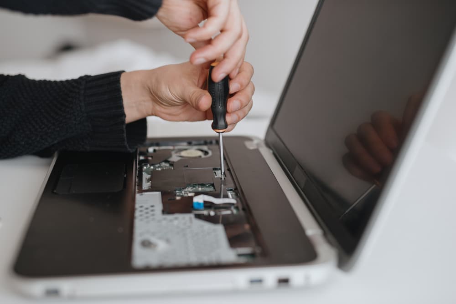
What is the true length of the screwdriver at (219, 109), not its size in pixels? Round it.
The length of the screwdriver at (219, 109) is about 13cm.
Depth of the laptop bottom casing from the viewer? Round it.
The distance between the lens and the laptop bottom casing is 62cm.
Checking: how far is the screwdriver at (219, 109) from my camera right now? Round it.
Seen from the camera, the screwdriver at (219, 109) lies at a depth of 75cm.
